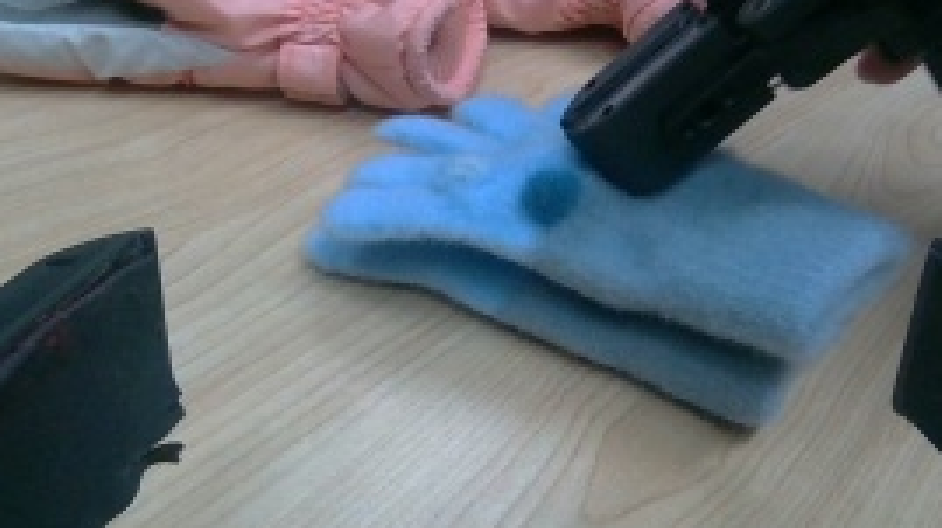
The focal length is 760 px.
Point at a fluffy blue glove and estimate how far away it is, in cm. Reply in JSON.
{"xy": [695, 284], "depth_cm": 16.1}
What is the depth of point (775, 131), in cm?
28.5
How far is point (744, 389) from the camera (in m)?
0.161
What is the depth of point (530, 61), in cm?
32.3
